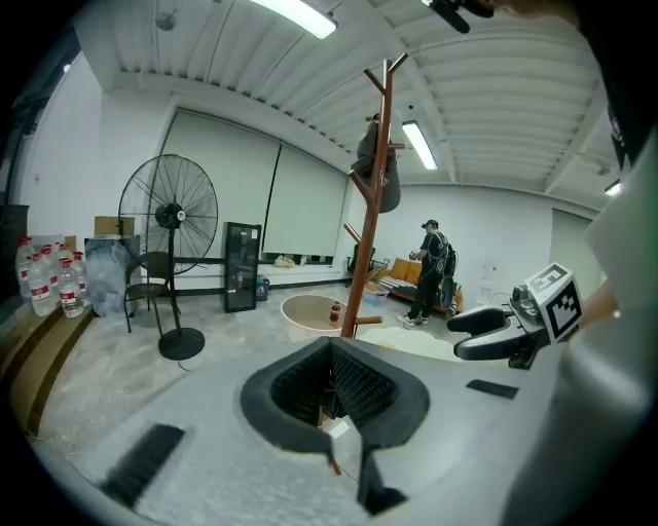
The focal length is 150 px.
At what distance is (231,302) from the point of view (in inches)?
63.77

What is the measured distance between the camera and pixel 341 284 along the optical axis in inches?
146.94

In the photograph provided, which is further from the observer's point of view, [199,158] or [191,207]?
[199,158]

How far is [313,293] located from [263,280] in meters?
1.007

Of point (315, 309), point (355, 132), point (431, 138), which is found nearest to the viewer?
point (315, 309)

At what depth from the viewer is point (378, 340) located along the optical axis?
4.083ft

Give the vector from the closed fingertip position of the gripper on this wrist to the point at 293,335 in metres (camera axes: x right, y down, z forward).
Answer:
(-0.288, 0.531, 1.046)

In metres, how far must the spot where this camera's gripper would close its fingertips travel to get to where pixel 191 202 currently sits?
1.291

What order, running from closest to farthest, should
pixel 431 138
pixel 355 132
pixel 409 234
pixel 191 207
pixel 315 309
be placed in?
1. pixel 191 207
2. pixel 315 309
3. pixel 431 138
4. pixel 355 132
5. pixel 409 234

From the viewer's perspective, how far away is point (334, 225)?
11.538 ft

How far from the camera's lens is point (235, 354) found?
105.2cm

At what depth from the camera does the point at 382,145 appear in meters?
0.339

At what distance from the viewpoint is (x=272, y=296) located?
2.354 metres

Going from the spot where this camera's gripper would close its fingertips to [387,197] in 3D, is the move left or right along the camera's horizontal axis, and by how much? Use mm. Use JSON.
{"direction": "right", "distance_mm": 159}

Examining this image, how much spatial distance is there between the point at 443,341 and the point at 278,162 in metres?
3.303

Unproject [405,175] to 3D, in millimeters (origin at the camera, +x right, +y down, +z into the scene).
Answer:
(1898, -2162, 3289)

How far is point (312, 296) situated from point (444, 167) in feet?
11.546

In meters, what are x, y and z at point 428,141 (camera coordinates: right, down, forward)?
(1.602, -1.957, 1.849)

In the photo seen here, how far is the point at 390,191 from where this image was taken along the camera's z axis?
0.399 meters

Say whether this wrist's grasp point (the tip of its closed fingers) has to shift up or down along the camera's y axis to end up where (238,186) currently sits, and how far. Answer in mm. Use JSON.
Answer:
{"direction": "up", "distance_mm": 1215}

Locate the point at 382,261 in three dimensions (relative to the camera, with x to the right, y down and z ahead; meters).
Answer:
(1.405, -0.030, 3.867)

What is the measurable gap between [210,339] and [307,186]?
2853mm

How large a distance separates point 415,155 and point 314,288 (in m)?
3.300

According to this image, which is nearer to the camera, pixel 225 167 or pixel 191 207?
pixel 191 207

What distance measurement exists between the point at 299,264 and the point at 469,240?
11.553 feet

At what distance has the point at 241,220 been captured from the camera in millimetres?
2185
